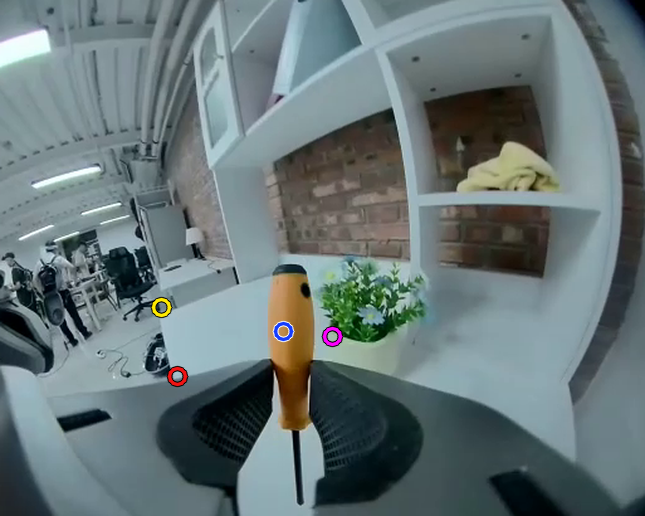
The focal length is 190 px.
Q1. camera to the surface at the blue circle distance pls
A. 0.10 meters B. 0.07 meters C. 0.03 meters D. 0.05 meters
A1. A

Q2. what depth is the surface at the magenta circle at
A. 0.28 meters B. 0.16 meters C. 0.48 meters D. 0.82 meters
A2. A

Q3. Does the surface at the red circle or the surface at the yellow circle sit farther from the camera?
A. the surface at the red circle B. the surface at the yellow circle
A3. B

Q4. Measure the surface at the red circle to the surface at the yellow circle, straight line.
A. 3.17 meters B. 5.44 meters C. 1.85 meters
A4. A

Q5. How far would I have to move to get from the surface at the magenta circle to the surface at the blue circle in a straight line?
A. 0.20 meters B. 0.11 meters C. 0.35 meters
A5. A

